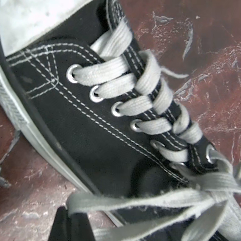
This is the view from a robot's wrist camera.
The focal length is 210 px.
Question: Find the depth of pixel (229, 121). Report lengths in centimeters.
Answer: 24.0 centimeters

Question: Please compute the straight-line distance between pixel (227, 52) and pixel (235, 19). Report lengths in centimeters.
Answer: 4.0 centimeters

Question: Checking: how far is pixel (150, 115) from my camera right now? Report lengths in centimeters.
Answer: 12.4 centimeters

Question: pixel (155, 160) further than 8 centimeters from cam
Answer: Yep

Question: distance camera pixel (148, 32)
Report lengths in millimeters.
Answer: 182 millimeters

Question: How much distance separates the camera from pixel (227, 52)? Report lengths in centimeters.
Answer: 24.2 centimeters

